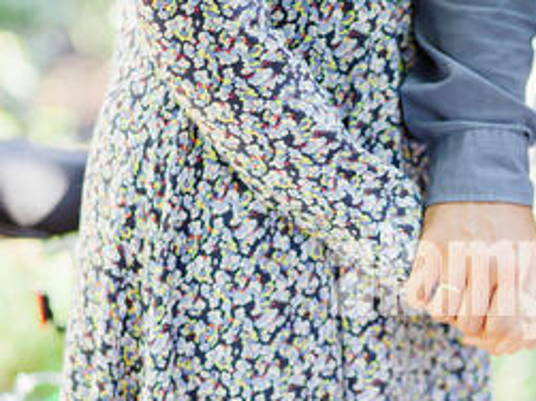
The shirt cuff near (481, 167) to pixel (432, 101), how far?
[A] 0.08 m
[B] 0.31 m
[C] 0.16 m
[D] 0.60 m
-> [A] 0.08 m
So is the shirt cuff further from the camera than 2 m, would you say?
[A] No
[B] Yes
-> [A] No
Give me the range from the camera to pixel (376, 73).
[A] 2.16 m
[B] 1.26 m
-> [B] 1.26 m
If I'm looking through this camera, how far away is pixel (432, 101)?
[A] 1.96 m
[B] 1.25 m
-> [B] 1.25 m
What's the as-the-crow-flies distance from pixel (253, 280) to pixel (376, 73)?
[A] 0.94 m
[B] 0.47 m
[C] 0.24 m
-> [C] 0.24 m
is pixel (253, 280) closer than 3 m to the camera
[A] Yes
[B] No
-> [A] Yes
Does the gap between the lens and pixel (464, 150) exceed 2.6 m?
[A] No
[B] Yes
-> [A] No
